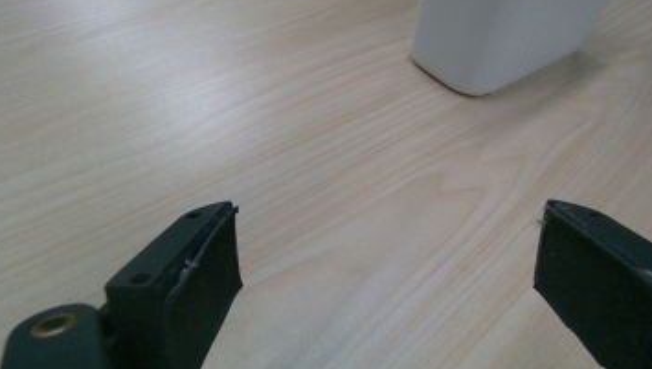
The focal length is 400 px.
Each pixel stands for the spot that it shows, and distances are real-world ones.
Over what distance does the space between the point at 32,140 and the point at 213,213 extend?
0.574 ft

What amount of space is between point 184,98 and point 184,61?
38mm

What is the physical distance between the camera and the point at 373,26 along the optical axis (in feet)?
1.02

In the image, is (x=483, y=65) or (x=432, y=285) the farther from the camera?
(x=483, y=65)

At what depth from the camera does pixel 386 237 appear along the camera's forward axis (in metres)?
0.18

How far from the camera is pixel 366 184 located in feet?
0.67

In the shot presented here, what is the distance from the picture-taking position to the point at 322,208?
0.19m

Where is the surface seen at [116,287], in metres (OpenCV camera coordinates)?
(-0.033, 0.016, 0.064)

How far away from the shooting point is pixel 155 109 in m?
0.23

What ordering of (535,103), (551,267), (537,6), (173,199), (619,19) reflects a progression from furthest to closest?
1. (619,19)
2. (535,103)
3. (537,6)
4. (173,199)
5. (551,267)

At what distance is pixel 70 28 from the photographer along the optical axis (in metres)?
0.28

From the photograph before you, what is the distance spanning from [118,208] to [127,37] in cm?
15.0

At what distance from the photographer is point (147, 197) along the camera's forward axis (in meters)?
0.19

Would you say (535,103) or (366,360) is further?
(535,103)

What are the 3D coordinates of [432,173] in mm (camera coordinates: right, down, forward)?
(57, -6, 210)

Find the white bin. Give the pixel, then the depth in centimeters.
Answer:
(511, 24), 21.6 centimeters

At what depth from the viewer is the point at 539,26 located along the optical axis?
0.756ft

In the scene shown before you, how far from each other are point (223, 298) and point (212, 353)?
7.1 centimetres
